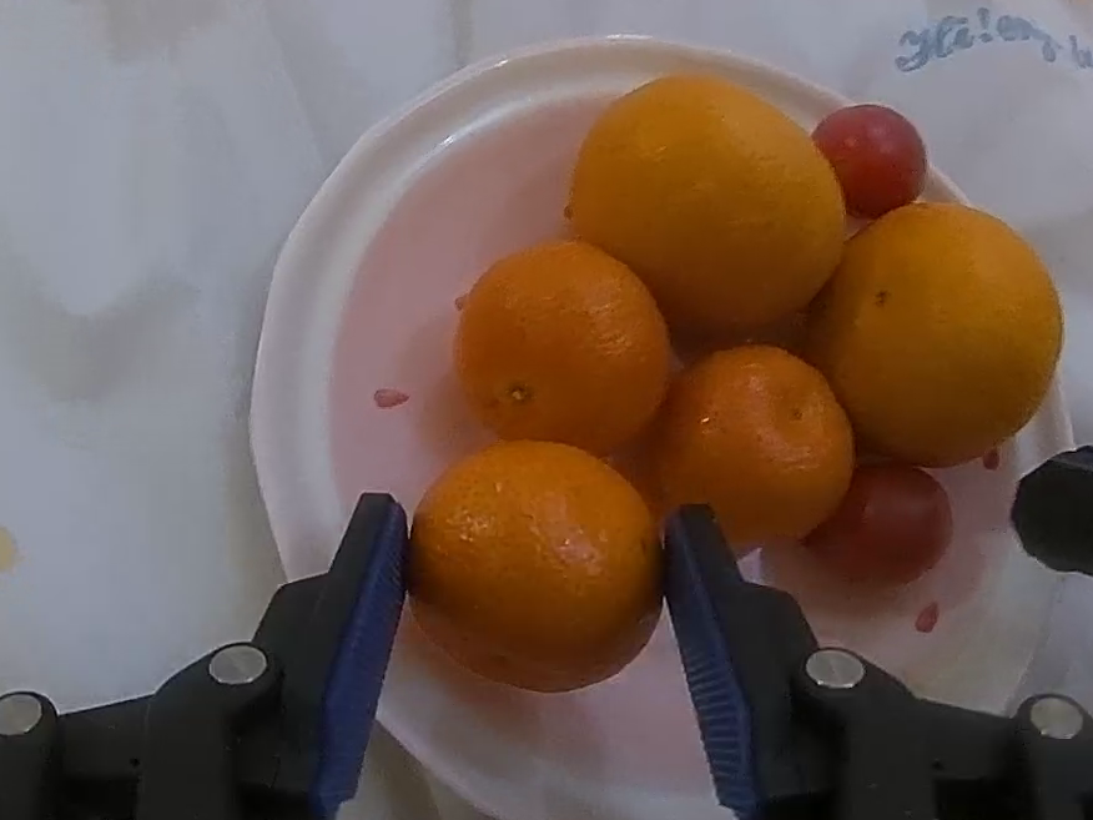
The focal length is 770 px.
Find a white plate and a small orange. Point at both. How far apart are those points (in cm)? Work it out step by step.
White plate: pixel (330, 226), depth ≈ 16.1 cm
Small orange: pixel (535, 563), depth ≈ 10.7 cm
Difference in the image plane ≈ 7.1 cm
Depth difference = 16.1 − 10.7 = 5.4 cm
Total distance = √(difference in the image plane² + depth difference²) = √(7.1² + 5.4²) = 8.9 cm
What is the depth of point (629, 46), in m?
0.19
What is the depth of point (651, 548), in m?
0.12
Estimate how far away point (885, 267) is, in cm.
15.5
